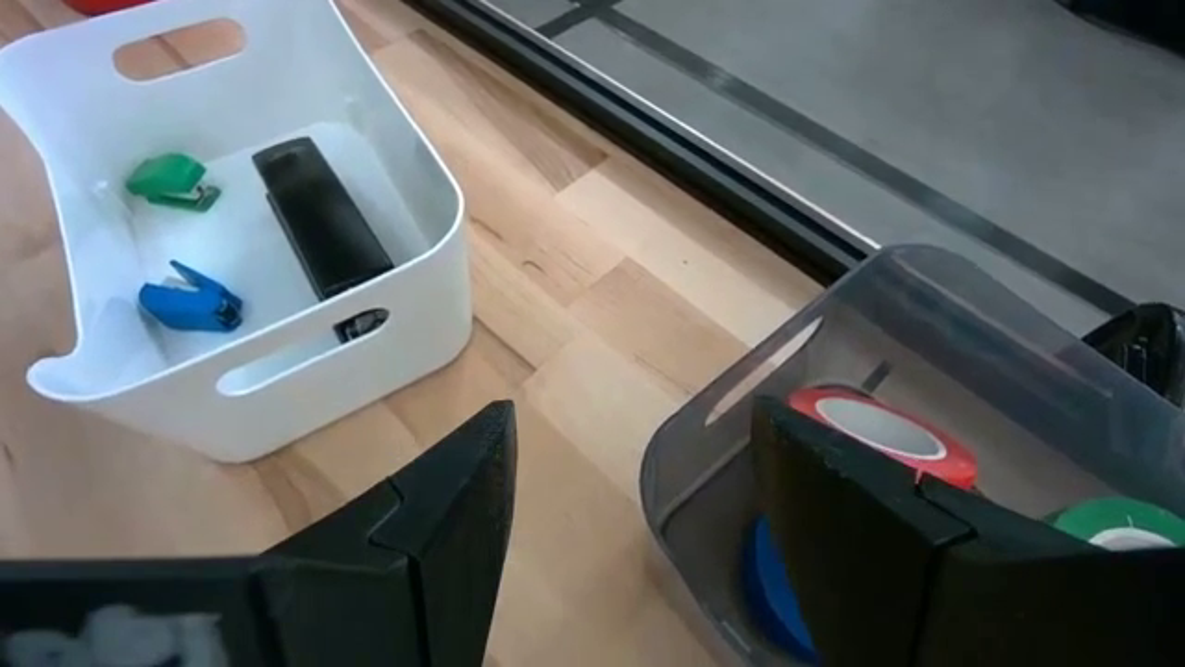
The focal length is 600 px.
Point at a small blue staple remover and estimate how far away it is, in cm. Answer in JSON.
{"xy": [199, 306], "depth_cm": 25.5}
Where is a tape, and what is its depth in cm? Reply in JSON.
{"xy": [848, 410], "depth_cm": 21.1}
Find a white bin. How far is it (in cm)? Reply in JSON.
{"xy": [228, 391], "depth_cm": 19.5}
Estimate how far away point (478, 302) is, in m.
0.281
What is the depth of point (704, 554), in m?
0.222
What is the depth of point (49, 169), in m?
0.243
